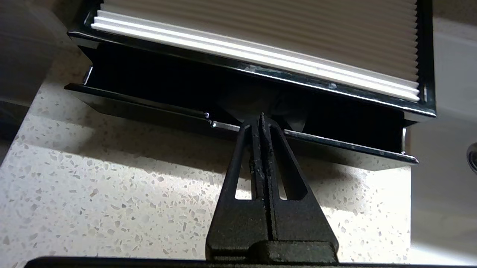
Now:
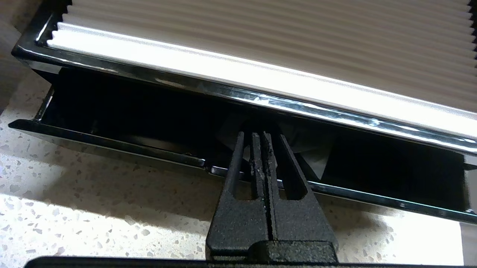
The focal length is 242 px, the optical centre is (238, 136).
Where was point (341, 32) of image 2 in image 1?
[313, 18]
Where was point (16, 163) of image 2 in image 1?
[56, 124]
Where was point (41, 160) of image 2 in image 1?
[75, 122]
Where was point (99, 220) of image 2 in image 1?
[123, 170]
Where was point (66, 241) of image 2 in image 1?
[99, 185]
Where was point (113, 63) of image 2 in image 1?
[140, 41]
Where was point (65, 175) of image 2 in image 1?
[95, 135]
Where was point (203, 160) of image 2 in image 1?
[207, 114]
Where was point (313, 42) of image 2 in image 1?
[290, 27]
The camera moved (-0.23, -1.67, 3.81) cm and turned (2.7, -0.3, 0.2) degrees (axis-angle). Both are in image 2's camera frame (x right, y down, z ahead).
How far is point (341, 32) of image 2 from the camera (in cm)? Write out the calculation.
In image 1: (313, 18)
Lens distortion: small
With the camera's turn undone = (313, 18) rotated by (-2.7, 0.3, -0.2) degrees = (312, 31)
Shift in x = 312 - 341 = -29 px
Pixels from centre = 312 - 238 = 74 px
Depth = (focal length × move right - pixels from centre × move ahead) / shift = (242 × (-0.23) - 74 × 3.81) / (-29) = (-55.66 - 281.94) / (-29) = -337.6 / (-29) = 11.6 cm
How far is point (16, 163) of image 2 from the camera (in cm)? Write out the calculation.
In image 1: (56, 124)
Lens distortion: small
With the camera's turn undone = (56, 124) rotated by (-2.7, 0.3, -0.2) degrees = (58, 136)
Shift in x = 58 - 16 = 42 px
Pixels from centre = 58 - 238 = -180 px
Depth = (focal length × move right - pixels from centre × move ahead) / shift = (242 × (-0.23) - (-180) × 3.81) / 42 = (-55.66 - (-685.8)) / 42 = 630.14 / 42 = 15.0 cm
